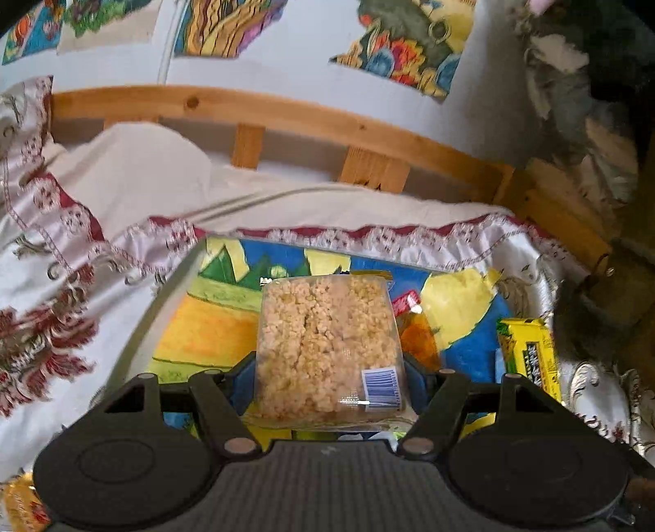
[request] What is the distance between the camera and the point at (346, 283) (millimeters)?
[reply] Around 169 mm
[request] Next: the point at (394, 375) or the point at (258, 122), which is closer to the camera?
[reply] The point at (394, 375)
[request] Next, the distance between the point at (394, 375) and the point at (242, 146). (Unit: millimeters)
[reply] Around 454 mm
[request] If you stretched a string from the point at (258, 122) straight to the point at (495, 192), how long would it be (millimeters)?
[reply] Around 483 mm
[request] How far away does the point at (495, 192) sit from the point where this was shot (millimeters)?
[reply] Around 549 mm
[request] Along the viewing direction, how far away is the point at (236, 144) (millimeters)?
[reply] Around 447 mm
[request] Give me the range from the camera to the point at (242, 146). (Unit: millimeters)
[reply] Around 451 mm
